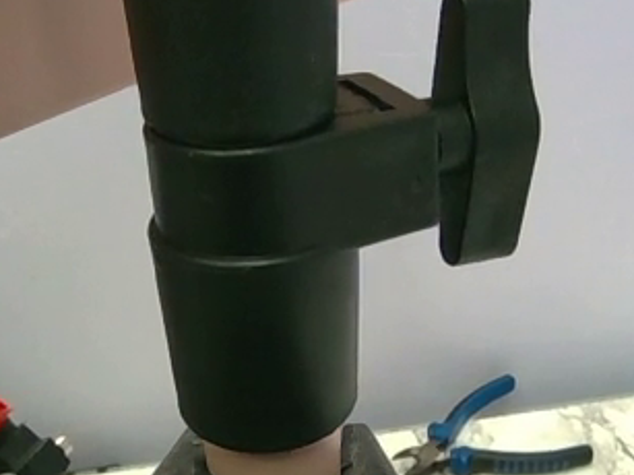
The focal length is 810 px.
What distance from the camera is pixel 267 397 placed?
0.101 m

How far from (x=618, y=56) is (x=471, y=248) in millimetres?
544

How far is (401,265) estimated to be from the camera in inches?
26.17

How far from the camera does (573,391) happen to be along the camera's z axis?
72.8cm

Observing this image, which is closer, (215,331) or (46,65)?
(215,331)

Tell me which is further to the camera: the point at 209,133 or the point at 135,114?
the point at 135,114

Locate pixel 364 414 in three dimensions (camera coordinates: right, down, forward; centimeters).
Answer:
(4.3, 16.0, 72.3)

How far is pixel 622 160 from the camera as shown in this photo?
641 millimetres

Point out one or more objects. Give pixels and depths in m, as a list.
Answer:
- black collar (248,246): 0.094 m

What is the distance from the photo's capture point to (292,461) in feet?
0.351

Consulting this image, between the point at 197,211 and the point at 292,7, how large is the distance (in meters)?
0.025

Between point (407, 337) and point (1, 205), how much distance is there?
1.129 feet

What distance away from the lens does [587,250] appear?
672 millimetres

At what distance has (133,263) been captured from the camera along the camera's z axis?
0.648 meters

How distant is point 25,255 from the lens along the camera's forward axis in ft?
2.102

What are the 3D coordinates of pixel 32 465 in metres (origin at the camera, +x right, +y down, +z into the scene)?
(-0.066, 0.053, 0.183)

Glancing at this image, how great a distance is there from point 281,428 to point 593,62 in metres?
0.566

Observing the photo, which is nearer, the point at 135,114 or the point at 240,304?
the point at 240,304
